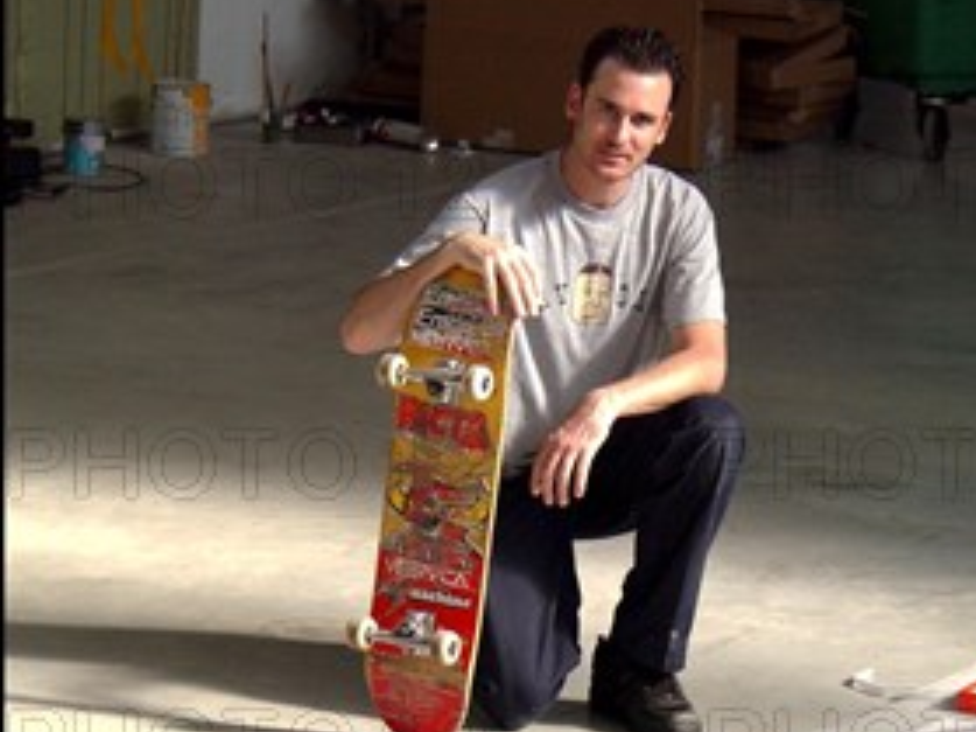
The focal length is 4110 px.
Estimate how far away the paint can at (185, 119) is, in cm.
1345.3
